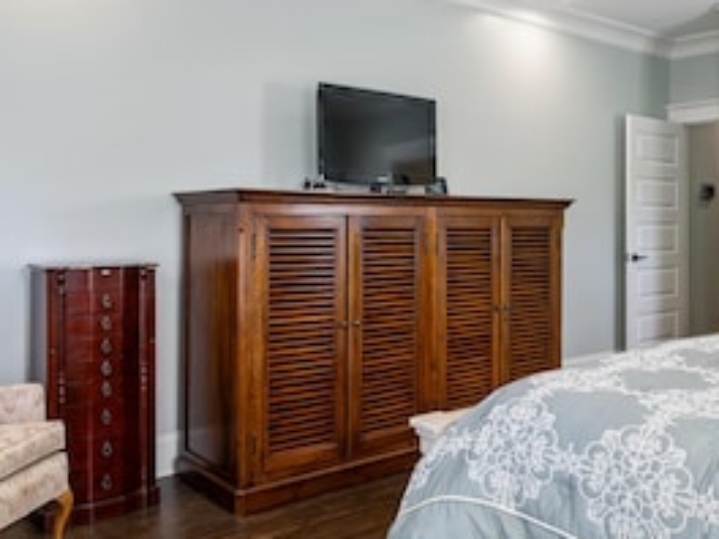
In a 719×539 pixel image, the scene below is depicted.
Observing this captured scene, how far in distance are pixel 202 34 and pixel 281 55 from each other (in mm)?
428

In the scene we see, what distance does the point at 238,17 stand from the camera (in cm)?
388

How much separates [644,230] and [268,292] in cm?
335

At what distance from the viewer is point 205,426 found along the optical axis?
360 cm

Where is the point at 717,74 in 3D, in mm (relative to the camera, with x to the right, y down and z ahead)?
(2717, -1473, 5532)

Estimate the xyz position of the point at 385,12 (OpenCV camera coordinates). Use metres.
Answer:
(0.16, -1.48, 4.38)

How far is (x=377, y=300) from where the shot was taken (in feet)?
12.1

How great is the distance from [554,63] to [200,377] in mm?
3210

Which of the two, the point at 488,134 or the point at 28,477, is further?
the point at 488,134

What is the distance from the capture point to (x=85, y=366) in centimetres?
322

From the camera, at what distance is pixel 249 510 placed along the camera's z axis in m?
3.31

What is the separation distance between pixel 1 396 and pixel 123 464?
2.12 feet

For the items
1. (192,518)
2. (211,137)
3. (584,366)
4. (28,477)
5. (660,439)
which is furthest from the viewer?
(211,137)

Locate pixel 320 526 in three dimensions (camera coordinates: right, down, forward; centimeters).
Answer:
(-14, 101, 316)

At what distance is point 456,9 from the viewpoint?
4.69 meters

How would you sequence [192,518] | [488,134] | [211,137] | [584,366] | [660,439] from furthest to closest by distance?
[488,134], [211,137], [192,518], [584,366], [660,439]

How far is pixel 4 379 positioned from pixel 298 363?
117cm

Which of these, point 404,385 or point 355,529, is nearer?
point 355,529

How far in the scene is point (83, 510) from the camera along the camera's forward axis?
3240mm

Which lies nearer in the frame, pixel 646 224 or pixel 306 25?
pixel 306 25

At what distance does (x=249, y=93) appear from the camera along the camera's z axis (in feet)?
12.9

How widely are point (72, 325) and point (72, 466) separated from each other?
55cm

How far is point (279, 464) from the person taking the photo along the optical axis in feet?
11.2
